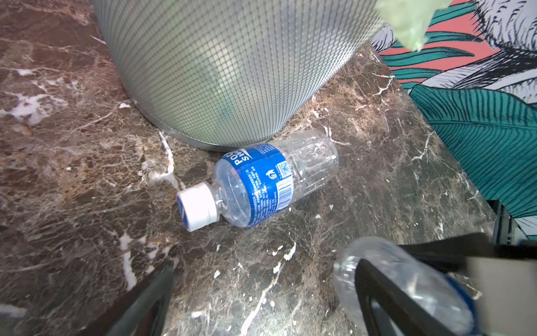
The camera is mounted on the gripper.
The horizontal offset in the image from the tool tip to the white cap is 5 centimeters left.
The arm brings its fingertips to the blue-labelled bottle near (x=265, y=175) by translating the gripper 0 centimeters right, 1 centimeter up and 7 centimeters forward.
